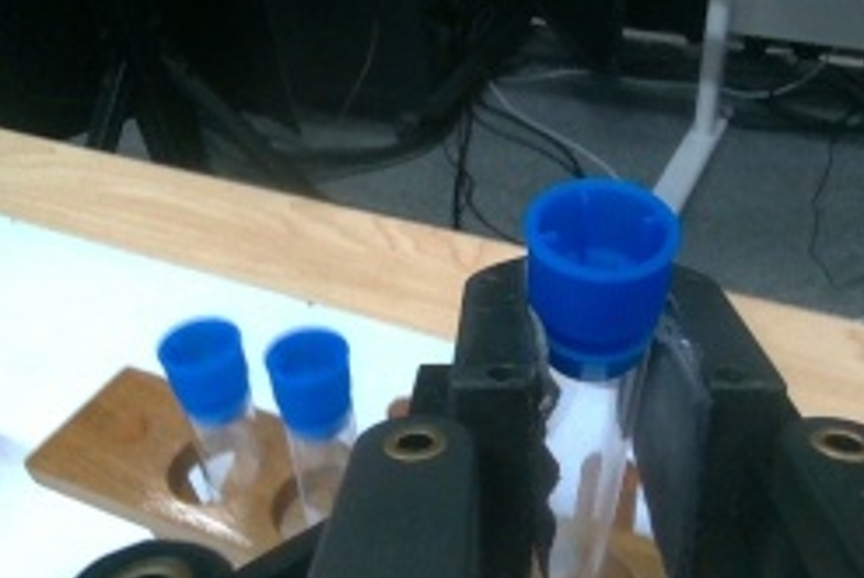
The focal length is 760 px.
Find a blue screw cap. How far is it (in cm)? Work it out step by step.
Position in the image: (197, 352)
Edges: (190, 325), (230, 418)
Size in pixels = √((230 - 190)² + (418 - 325)²) = 101 px
Physical size ≈ 2.1 cm
Depth = focal length × physical size / size in pixels = 760 × 2.1 / 101 = 15.8 cm
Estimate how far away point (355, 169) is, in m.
1.638
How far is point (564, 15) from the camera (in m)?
1.802
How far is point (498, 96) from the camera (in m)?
1.885
